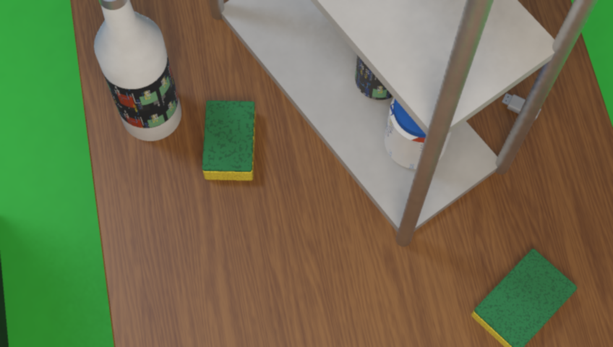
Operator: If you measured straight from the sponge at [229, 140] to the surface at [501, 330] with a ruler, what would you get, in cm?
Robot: 39
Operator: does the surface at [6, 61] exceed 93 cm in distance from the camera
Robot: yes
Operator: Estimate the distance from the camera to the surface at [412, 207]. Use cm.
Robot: 110
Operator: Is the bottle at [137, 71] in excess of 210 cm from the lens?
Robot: no
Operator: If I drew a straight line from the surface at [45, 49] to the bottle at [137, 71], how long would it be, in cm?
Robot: 123
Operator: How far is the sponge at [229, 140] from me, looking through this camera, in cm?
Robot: 124
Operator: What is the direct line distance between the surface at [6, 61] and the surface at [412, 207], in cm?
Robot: 142
